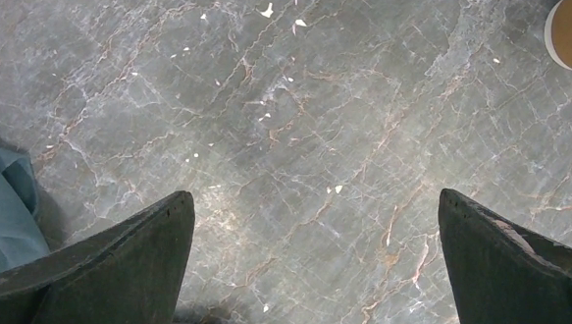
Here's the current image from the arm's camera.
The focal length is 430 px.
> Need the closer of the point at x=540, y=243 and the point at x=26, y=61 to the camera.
the point at x=540, y=243
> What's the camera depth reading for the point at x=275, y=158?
32 cm
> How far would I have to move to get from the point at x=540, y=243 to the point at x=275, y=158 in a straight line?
24 cm
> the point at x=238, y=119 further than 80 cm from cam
no
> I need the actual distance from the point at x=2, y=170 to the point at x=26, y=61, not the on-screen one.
8 cm
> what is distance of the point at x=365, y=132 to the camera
33 cm
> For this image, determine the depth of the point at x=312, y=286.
34 cm
